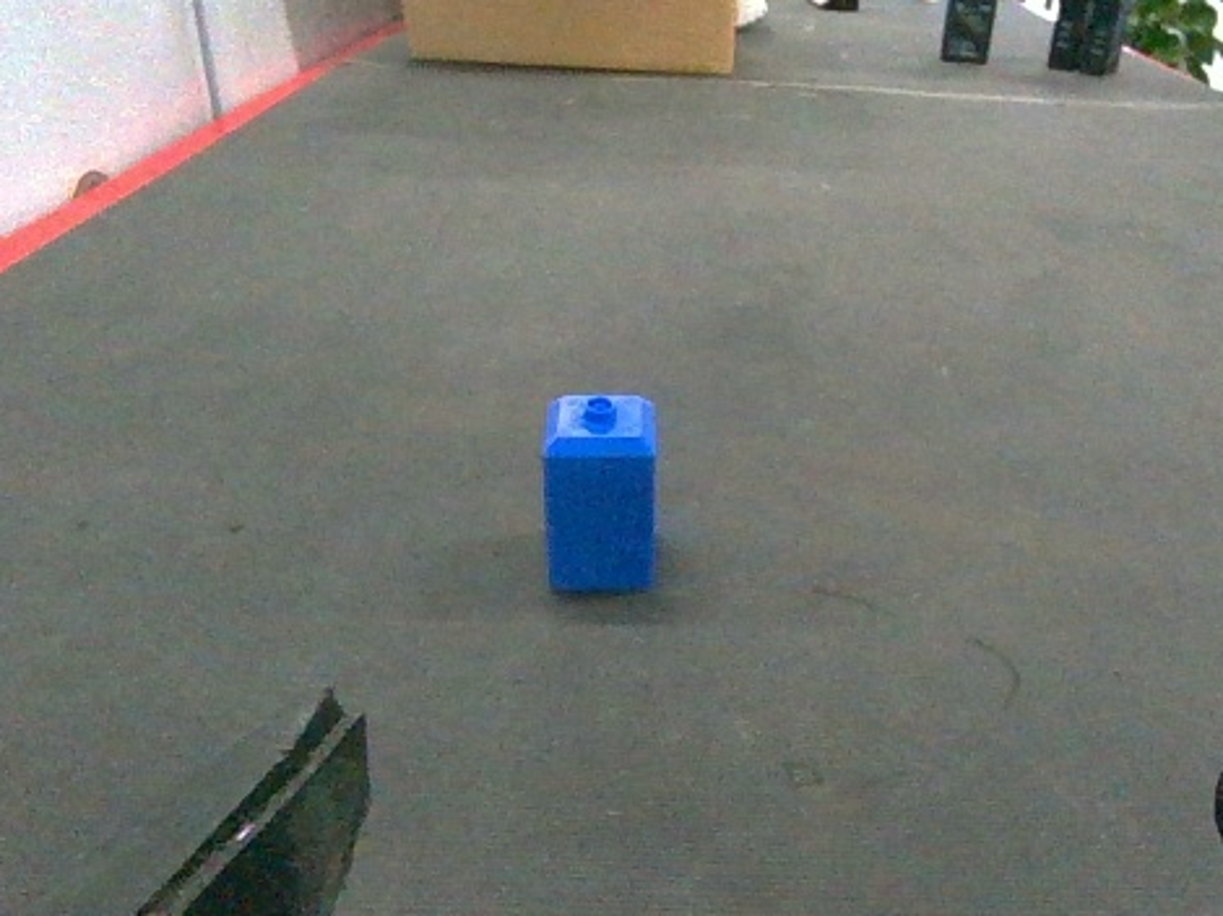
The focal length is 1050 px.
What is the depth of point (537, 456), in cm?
54.2
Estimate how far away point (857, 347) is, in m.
0.682
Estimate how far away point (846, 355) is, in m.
0.668
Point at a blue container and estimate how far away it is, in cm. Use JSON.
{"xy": [602, 435], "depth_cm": 41.6}
